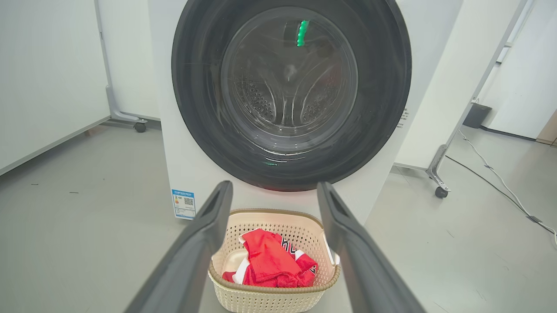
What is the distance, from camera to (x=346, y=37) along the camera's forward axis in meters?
0.35

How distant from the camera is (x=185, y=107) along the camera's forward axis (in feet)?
1.25

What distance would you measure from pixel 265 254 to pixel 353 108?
1.170ft

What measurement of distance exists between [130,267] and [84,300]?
94 millimetres

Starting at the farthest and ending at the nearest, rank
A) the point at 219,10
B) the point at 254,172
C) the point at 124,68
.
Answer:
the point at 124,68 → the point at 254,172 → the point at 219,10

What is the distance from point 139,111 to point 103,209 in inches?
26.57

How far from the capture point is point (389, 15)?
0.31 m

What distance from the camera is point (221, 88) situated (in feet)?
1.32

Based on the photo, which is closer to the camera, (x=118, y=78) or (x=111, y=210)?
(x=111, y=210)

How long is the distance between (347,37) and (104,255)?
672mm

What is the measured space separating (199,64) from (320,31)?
0.22m

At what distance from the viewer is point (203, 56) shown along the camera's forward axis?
35.5 centimetres

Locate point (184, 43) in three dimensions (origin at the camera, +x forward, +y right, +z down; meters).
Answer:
(0.332, -0.152, -0.196)

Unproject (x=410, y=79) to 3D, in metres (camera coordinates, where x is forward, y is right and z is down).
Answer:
(0.347, 0.216, -0.144)

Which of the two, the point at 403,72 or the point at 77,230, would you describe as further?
the point at 77,230

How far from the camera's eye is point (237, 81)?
41.1cm

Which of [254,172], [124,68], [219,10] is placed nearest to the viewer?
[219,10]

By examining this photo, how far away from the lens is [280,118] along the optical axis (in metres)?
0.46

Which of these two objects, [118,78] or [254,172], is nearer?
[254,172]

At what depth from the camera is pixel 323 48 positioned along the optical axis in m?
0.38

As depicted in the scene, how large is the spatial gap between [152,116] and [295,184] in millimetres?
951

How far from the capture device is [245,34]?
362 millimetres

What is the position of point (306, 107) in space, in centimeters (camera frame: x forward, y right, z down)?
(44.5, 5.6, -12.4)
